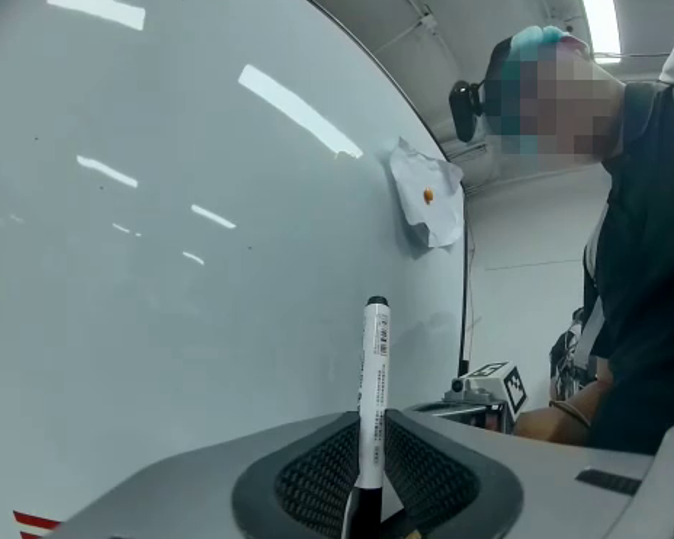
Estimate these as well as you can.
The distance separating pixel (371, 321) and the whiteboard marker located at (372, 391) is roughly 38 millimeters.
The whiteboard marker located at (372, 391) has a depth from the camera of 103 millimeters.
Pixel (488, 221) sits 2008 millimeters from the camera.
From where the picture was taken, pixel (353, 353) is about 247 millimeters away.
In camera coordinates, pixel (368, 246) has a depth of 295 millimeters.
